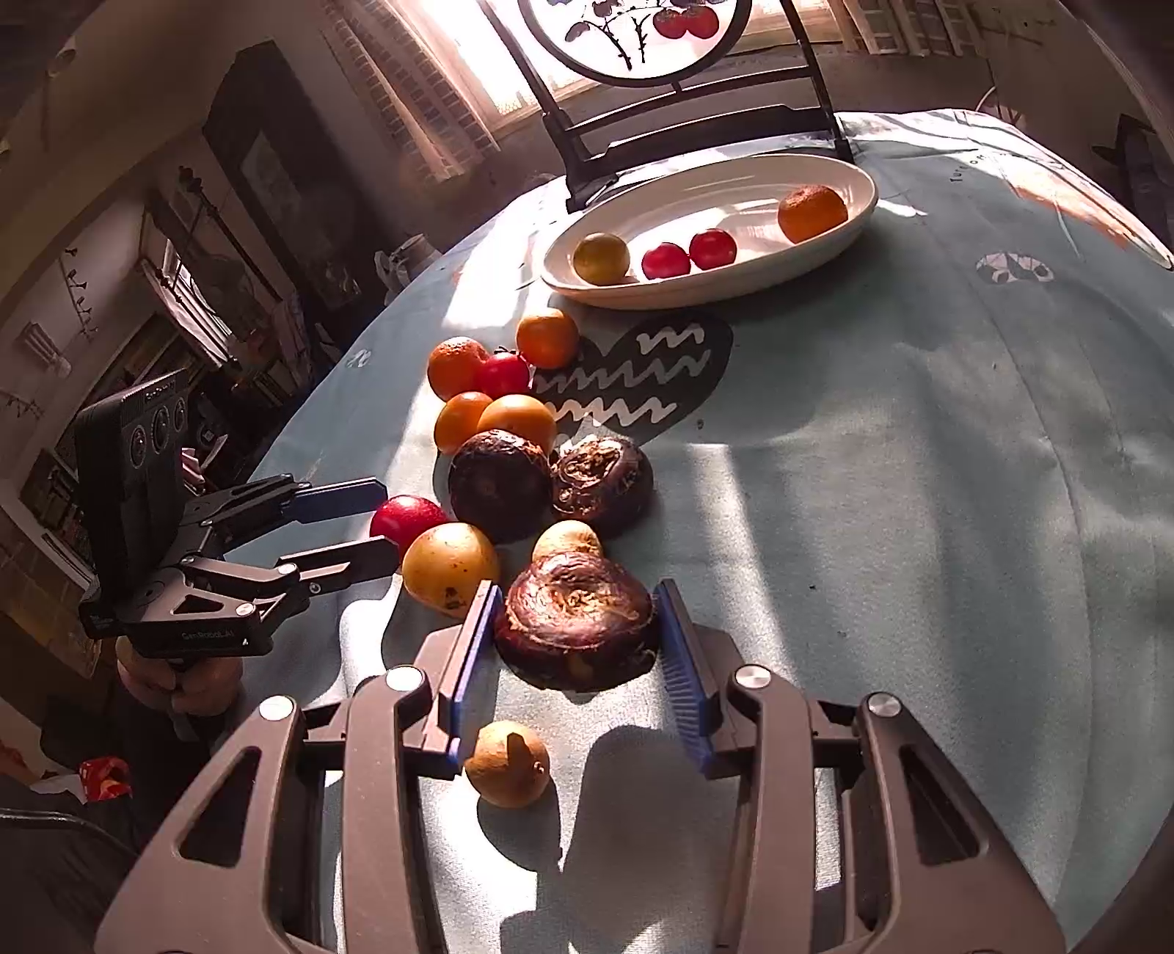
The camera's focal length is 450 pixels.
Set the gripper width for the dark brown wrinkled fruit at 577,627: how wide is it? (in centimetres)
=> 3.8 centimetres
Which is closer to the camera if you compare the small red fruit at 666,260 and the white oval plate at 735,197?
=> The small red fruit
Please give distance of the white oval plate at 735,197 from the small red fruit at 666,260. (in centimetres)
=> 16.7 centimetres
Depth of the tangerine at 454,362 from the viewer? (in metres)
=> 0.269 metres
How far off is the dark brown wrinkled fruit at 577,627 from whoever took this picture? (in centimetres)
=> 10.0 centimetres
